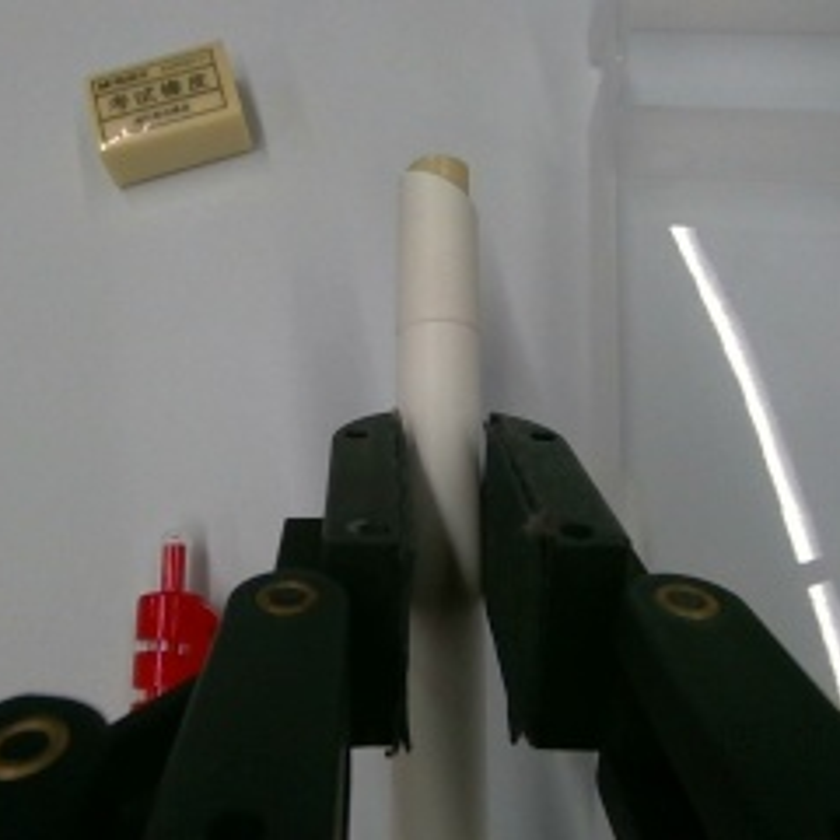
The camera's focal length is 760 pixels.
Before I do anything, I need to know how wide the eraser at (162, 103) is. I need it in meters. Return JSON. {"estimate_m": 0.030}
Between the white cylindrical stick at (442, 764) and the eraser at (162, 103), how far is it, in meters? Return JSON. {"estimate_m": 0.142}
